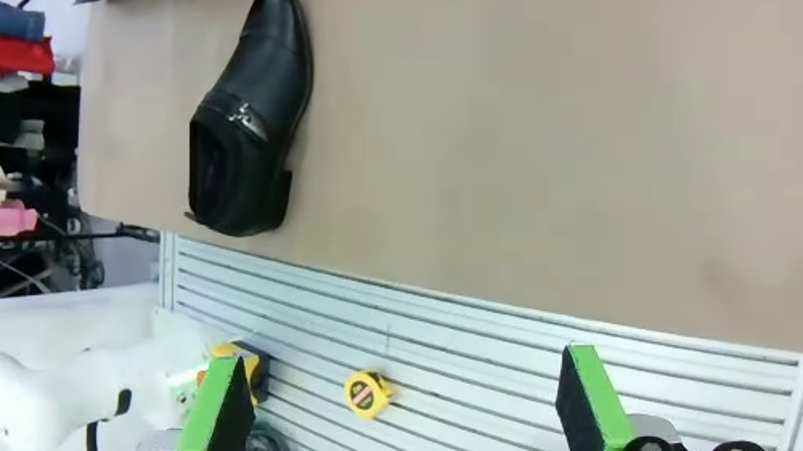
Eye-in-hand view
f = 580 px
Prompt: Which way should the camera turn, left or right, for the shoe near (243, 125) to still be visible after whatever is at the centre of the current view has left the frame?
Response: left

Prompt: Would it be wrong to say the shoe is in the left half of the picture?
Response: no

